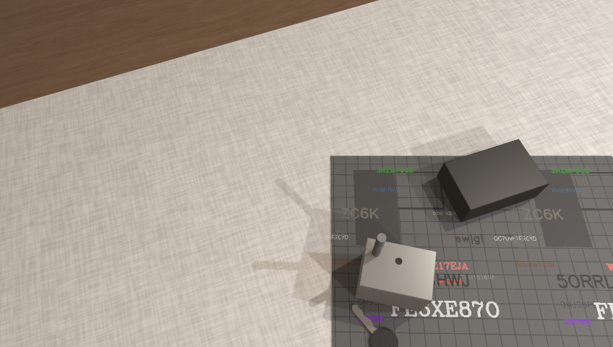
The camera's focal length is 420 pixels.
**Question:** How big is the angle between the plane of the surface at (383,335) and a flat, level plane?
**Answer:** Approx. 0°

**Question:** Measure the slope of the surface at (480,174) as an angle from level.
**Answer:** Approx. 0°

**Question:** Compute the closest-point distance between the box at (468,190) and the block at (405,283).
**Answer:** Approx. 65 millimetres

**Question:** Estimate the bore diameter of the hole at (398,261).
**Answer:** Approx. 7 millimetres

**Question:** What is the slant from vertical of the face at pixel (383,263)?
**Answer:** Approx. 90°

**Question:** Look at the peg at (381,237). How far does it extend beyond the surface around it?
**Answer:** Approx. 42 millimetres

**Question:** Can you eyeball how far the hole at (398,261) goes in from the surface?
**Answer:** Approx. 9 millimetres

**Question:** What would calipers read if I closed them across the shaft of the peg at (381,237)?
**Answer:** Approx. 8 millimetres

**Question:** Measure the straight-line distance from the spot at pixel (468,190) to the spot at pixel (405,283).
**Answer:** Approx. 126 millimetres

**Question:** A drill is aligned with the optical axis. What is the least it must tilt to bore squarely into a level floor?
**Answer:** Approx. 28°

